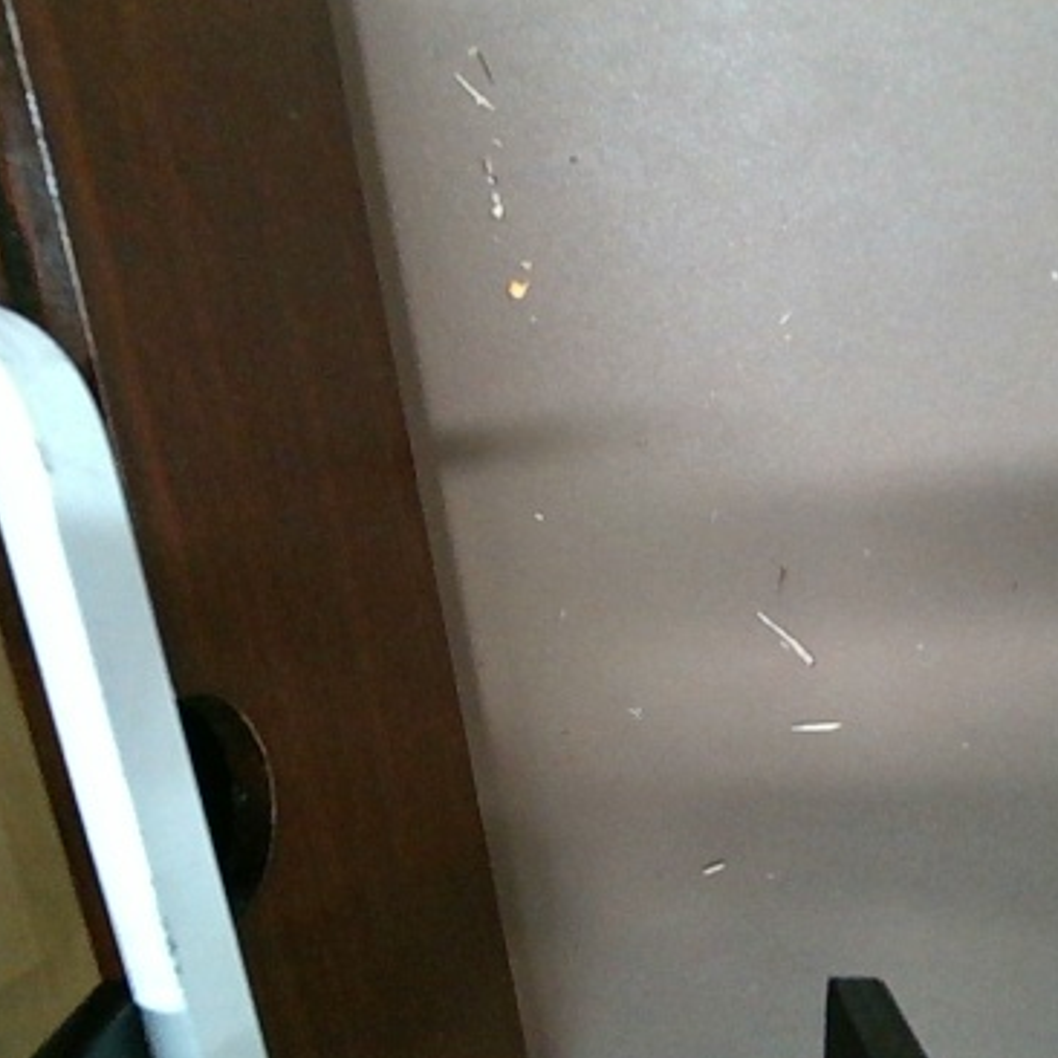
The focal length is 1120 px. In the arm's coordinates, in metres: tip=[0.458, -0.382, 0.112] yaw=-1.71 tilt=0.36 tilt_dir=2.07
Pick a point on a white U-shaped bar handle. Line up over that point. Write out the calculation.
White U-shaped bar handle: at (18, 394)
Spot straight below the gripper: (669, 695)
Offset right in the image ≈ -0.040 m
Offset up in the image ≈ 0.092 m
Image right, in the arm's axes = (cos(yaw), sin(yaw)) = (cos(-1.71), sin(-1.71)) = (-0.139, -0.990)
Image up, in the arm's axes = (-sin(yaw), cos(yaw)) = (0.990, -0.139)
Move = offset right × image right + offset up × image up = -0.040 × (-0.139, -0.990) + 0.092 × (0.990, -0.139) = (0.097, 0.027) m
New position = tip + move = (0.458, -0.382) + (0.097, 0.027) = (0.555, -0.355) m
Length of the move = √(0.097² + 0.027²) = 0.101 m
Lined up to begin with (within 0.02 m)? 0.101 ≥ 0.02, so no
